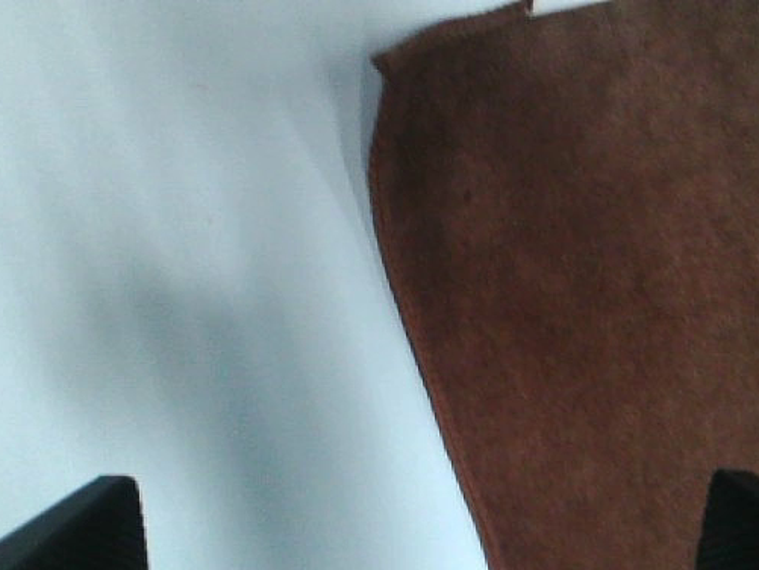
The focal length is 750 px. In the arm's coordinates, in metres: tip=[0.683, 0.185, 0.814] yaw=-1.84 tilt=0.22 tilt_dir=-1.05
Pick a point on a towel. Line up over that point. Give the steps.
Towel: at (655, 349)
Going straight down, the gripper lands at: (369, 381)
Offset right in the image ≈ 0.083 m
Offset up in the image ≈ 0.008 m
Image right, in the arm's axes = (cos(yaw), sin(yaw)) = (cos(-1.84), sin(-1.84)) = (-0.266, -0.964)
Image up, in the arm's axes = (-sin(yaw), cos(yaw)) = (0.964, -0.266)
Move = offset right × image right + offset up × image up = 0.083 × (-0.266, -0.964) + 0.008 × (0.964, -0.266) = (-0.014, -0.082) m
Goal = tip + move = (0.683, 0.185) + (-0.014, -0.082) = (0.669, 0.103) m
Length of the move = √((-0.014)² + (-0.082)²) = 0.083 m
Lined up already (within 0.02 m)? 0.083 ≥ 0.02, so no
